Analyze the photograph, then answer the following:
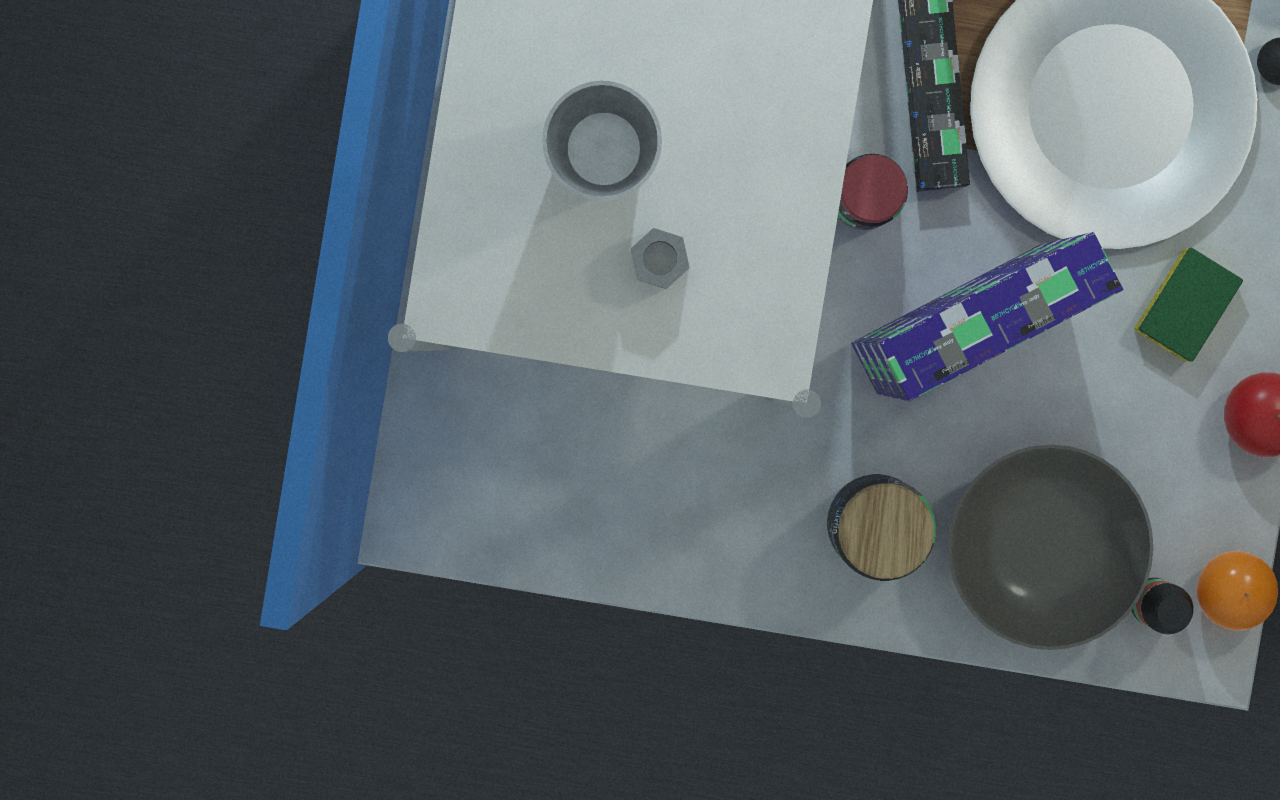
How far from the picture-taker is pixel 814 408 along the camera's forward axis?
1866mm

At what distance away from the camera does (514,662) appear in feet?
10.173

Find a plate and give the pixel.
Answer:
(1113, 114)

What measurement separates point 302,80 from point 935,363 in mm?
1260

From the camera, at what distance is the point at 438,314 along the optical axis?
1.865 metres

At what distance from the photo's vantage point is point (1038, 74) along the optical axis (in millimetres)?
2333

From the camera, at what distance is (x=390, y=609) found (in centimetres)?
310.0

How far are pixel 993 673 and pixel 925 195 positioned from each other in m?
0.931

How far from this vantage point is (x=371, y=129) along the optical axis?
1909mm

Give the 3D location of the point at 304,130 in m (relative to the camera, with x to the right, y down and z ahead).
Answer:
(-0.400, -0.321, 3.087)

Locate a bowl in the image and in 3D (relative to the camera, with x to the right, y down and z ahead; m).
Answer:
[1050,547], at (0.371, 0.133, 2.343)

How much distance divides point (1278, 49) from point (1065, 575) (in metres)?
0.505

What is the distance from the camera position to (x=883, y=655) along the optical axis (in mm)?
3100

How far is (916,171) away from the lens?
2323mm

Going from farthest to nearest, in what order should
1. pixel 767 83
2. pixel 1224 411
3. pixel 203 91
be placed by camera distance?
pixel 203 91 > pixel 1224 411 > pixel 767 83

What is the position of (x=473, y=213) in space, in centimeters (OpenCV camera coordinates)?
(-12.0, -13.4, 186.3)

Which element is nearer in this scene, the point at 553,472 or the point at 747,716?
the point at 553,472

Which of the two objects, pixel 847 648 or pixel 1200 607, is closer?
pixel 1200 607

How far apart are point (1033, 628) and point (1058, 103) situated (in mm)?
473
